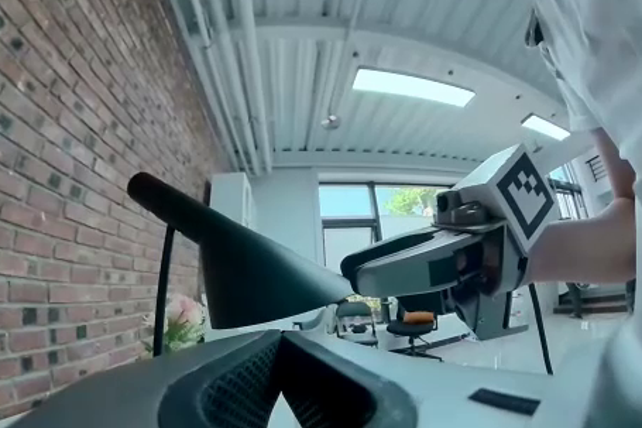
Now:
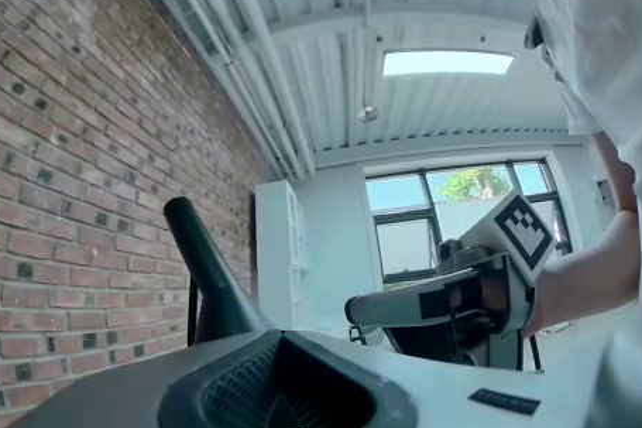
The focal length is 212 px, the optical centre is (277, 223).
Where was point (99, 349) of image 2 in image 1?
[39, 327]
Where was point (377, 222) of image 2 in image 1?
[325, 226]
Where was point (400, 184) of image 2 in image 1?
[349, 193]
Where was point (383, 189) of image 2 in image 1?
[333, 196]
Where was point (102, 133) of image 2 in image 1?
[70, 89]
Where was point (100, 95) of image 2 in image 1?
[77, 49]
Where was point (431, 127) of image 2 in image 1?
[386, 145]
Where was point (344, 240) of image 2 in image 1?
[292, 240]
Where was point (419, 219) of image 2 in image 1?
[364, 227]
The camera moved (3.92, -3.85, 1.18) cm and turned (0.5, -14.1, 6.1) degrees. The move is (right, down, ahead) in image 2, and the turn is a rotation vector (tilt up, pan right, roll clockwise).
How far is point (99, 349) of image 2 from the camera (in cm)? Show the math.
Match in image 1: (39, 327)
Lens distortion: too large to triangulate
Depth by eye ≈ 44.8 cm
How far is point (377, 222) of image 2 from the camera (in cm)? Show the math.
Match in image 1: (325, 226)
Lens distortion: small
Corrected for the turn = (325, 226) rotated by (-0.5, 14.1, -6.1) degrees = (384, 220)
Disparity in x = 384 − 377 = 7 px, too small to triangulate
Depth by eye ≈ 289.7 cm
